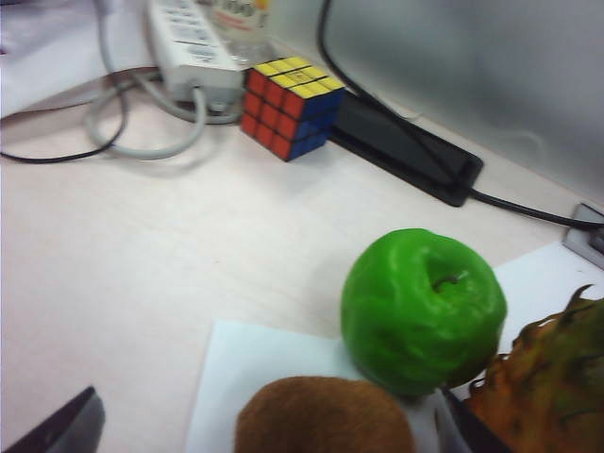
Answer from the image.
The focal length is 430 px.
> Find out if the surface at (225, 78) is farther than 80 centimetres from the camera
No.
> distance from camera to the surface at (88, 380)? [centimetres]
The distance between the lens and the surface at (88, 380) is 18.9 centimetres.
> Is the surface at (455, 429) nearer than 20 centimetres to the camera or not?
Yes.
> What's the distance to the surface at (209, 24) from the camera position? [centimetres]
The surface at (209, 24) has a depth from the camera of 43.4 centimetres.
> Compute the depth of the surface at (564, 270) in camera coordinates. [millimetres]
The surface at (564, 270) is at a depth of 344 millimetres.
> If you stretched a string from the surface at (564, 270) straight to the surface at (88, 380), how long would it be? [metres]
The 3D distance between the surface at (564, 270) and the surface at (88, 380) comes to 0.340 metres.
